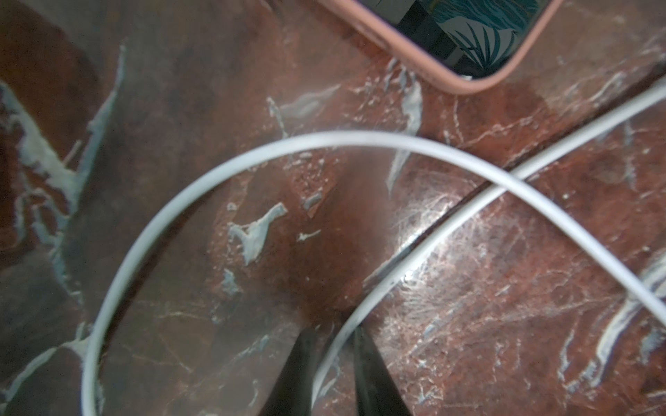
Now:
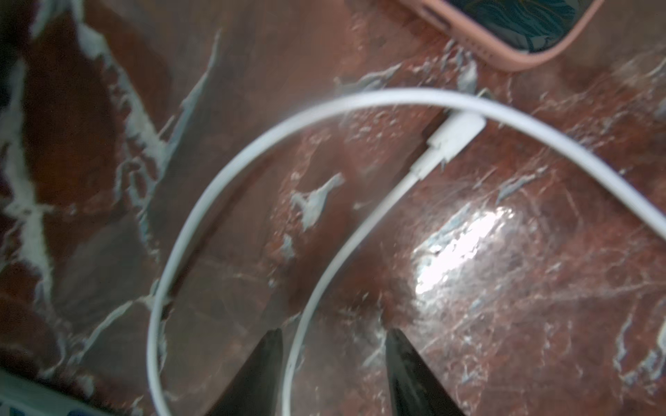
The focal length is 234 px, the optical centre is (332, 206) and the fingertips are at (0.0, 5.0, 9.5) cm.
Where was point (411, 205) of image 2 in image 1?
[359, 234]
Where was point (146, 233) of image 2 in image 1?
[62, 273]
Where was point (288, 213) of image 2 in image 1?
[226, 246]
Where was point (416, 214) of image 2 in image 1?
[365, 243]
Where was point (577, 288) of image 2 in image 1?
[525, 309]
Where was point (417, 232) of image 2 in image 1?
[367, 261]
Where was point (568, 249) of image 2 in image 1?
[516, 272]
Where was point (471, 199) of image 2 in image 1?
[421, 226]
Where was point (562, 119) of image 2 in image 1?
[509, 144]
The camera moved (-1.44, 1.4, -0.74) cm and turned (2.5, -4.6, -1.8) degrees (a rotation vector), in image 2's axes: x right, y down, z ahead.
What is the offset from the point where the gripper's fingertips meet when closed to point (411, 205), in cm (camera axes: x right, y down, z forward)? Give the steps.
Same point in image 1: (359, 234)
Lens distortion: small
Corrected for the turn = (359, 234) rotated by (-2.5, 4.6, 1.8) degrees = (377, 246)
Disparity in y = 246 - 205 = 41 px
Pixels from centre = 246 - 206 = 40 px
Depth = (focal length * move down - pixels from centre * move ahead) / disparity = (234 * 1.4 - 40 * (-0.74)) / 41 = (327.6 - (-29.6)) / 41 = 357.2 / 41 = 8.7 cm
Right of the camera = (x - centre x) * depth / focal length = (411 - 332) * 8.7 / 234 = 2.9 cm
Down from the camera = (y - centre y) * depth / focal length = (205 - 206) * 8.7 / 234 = 0.0 cm
From the fingertips = (right, down, depth) - fingertips = (2.9, 0.0, 8.7) - (0.0, 5.0, 9.5) = (2.9, -5.0, -0.8) cm
If I closed now, would that point be between the fingertips? no
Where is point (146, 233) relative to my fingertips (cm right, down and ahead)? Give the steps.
Same point in image 1: (62, 273)
Lens distortion: small
Corrected for the turn = (62, 273) rotated by (-2.5, 4.6, 1.8) degrees = (97, 270)
Disparity in x = 97 - 146 = -49 px
Pixels from centre = 97 - 332 = -235 px
Depth = (focal length * move right - pixels from centre * move ahead) / disparity = (234 * (-1.44) - (-235) * (-0.74)) / (-49) = (-336.96 - 173.9) / (-49) = -510.86 / (-49) = 10.4 cm
Right of the camera = (x - centre x) * depth / focal length = (146 - 332) * 10.4 / 234 = -8.3 cm
Down from the camera = (y - centre y) * depth / focal length = (233 - 206) * 10.4 / 234 = 1.2 cm
From the fingertips = (right, down, depth) - fingertips = (-8.3, 1.2, 10.4) - (0.0, 5.0, 9.5) = (-8.3, -3.8, 0.9) cm
If I closed now, would that point be between the fingertips? no
